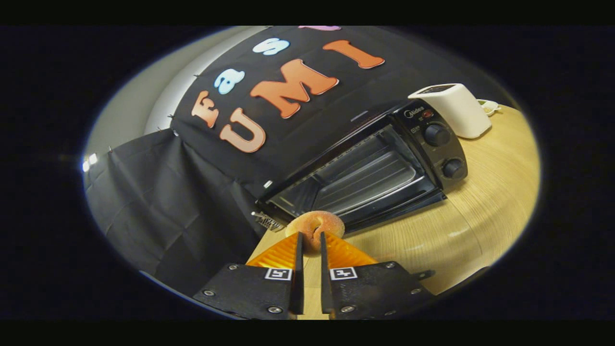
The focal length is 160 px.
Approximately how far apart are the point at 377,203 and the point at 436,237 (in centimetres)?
11.8

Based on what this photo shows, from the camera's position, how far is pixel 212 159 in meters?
1.063

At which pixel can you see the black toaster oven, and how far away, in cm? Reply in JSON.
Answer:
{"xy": [375, 168], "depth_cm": 30.8}

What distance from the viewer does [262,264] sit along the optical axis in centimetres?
8.6

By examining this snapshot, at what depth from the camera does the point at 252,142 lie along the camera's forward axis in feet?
2.986

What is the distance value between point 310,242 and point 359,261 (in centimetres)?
5.8

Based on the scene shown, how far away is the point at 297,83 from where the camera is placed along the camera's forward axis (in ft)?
2.098

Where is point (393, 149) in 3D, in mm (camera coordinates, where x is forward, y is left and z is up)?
(295, -172, 73)

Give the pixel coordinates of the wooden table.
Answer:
[480, 211]

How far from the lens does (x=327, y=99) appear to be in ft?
2.200

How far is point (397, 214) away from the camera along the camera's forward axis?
0.739 ft

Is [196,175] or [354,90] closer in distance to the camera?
[354,90]

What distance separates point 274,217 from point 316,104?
658mm

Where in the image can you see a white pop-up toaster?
(456,115)

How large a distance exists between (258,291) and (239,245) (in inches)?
47.27

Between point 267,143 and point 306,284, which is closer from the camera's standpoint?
point 306,284

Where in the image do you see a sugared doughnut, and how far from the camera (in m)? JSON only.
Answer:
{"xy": [314, 224], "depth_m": 0.161}

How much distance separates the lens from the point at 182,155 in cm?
93.3

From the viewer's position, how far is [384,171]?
27.3 centimetres

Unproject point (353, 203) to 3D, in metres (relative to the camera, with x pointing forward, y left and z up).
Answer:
(0.267, -0.073, -0.050)

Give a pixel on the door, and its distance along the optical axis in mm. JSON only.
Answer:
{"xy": [399, 209], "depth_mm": 225}

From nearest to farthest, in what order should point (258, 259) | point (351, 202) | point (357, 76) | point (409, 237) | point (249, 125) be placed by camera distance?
point (258, 259) < point (409, 237) < point (351, 202) < point (357, 76) < point (249, 125)
